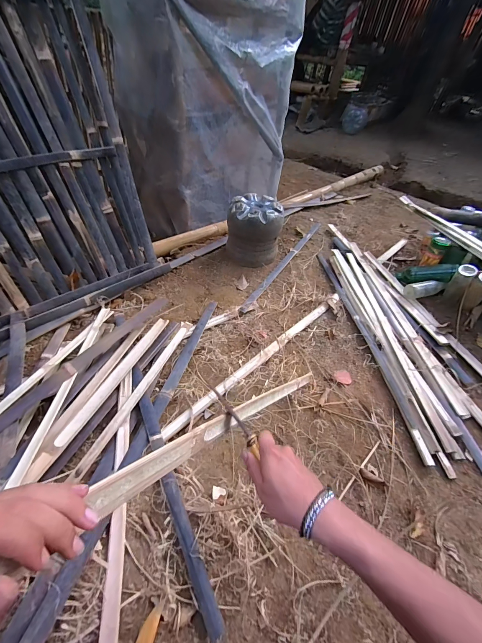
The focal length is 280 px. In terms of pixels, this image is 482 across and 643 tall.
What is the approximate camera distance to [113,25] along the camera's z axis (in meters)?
1.235

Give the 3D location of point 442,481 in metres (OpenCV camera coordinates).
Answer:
(0.515, 0.408, 0.726)

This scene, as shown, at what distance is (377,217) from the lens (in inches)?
72.05

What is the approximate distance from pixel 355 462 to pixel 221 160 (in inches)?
57.32

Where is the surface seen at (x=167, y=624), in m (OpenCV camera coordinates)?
(-0.132, 0.547, 0.512)

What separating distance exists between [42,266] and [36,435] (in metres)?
0.615

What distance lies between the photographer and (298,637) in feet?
1.665

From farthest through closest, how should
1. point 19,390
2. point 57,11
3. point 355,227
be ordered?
1. point 355,227
2. point 57,11
3. point 19,390

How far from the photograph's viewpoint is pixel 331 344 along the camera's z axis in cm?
101.4

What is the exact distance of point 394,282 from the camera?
3.988ft

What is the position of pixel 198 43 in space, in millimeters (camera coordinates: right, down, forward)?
(-161, -1057, 1079)

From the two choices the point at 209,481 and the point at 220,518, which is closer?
the point at 220,518

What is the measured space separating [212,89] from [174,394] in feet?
4.148

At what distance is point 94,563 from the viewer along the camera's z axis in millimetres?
551

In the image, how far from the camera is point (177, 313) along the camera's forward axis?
1.076 metres

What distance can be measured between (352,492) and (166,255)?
3.778 ft

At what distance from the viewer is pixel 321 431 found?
78.4 centimetres

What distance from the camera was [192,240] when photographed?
1410 mm

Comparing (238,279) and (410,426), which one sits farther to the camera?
(238,279)

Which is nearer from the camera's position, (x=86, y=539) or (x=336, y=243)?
(x=86, y=539)

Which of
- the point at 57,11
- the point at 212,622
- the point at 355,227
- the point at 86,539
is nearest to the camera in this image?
the point at 212,622

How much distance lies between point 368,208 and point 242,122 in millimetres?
982

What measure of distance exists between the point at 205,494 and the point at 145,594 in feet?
0.625
